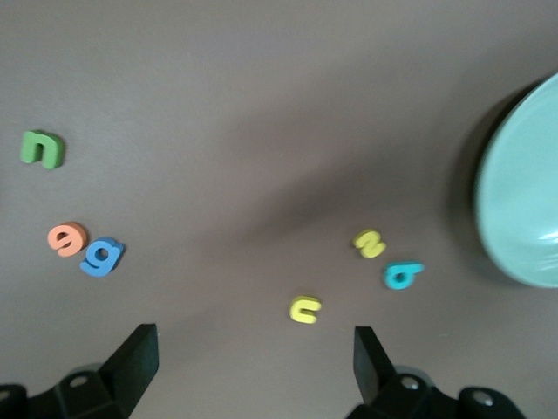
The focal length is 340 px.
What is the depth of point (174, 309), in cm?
30.2
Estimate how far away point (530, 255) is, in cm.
31.5
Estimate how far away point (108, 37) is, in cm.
23.7
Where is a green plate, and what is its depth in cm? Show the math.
Position in the image: (523, 201)
Edges: (515, 106), (515, 278)
Span in the image = 278 - 106 = 172 px
Real span ~ 15.1 cm
Depth = focal length * real span / span in the image = 340 * 15.1 / 172 = 29.8 cm
